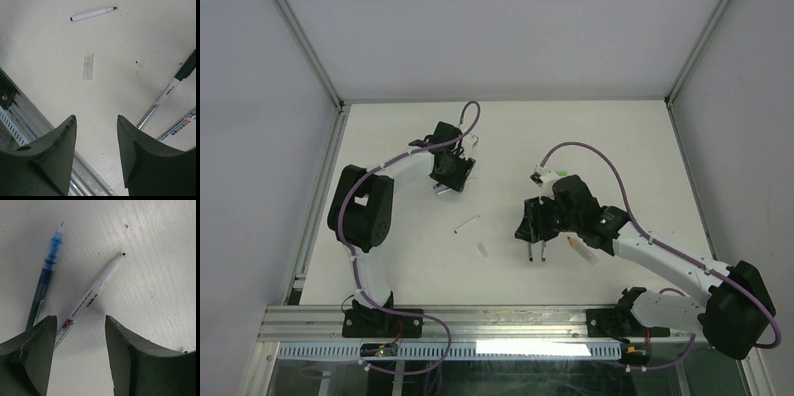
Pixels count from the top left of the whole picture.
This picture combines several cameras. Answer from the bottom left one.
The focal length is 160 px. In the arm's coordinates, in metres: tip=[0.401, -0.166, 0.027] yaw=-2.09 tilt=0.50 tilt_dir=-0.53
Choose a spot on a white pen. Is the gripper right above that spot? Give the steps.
White pen: at (92, 293)
Spot straight below the gripper: (80, 318)
Gap right in the image: about 0.010 m
Gap up in the image: about 0.024 m
Image right, in the arm's axes = (cos(yaw), sin(yaw)) = (cos(-2.09), sin(-2.09)) = (-0.496, -0.868)
Image up, in the arm's axes = (-sin(yaw), cos(yaw)) = (0.868, -0.496)
Move = gap right * image right + gap up * image up = 0.010 * (-0.496, -0.868) + 0.024 * (0.868, -0.496) = (0.016, -0.021) m
Goal = tip + move = (0.401, -0.166) + (0.016, -0.021) = (0.417, -0.187) m
Distance to move = sqrt(0.016^2 + (-0.021)^2) = 0.026 m
Lined up (within 0.02 m)? 0.026 >= 0.02, so no
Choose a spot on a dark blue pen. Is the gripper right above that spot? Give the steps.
Dark blue pen: at (47, 277)
Spot straight below the gripper: (80, 318)
Gap right in the image: about -0.028 m
Gap up in the image: about 0.039 m
Image right, in the arm's axes = (cos(yaw), sin(yaw)) = (cos(-2.09), sin(-2.09)) = (-0.496, -0.868)
Image up, in the arm's axes = (-sin(yaw), cos(yaw)) = (0.868, -0.496)
Move = gap right * image right + gap up * image up = -0.028 * (-0.496, -0.868) + 0.039 * (0.868, -0.496) = (0.048, 0.005) m
Goal = tip + move = (0.401, -0.166) + (0.048, 0.005) = (0.449, -0.161) m
Distance to move = sqrt(0.048^2 + 0.005^2) = 0.048 m
Lined up (within 0.02 m)? 0.048 >= 0.02, so no
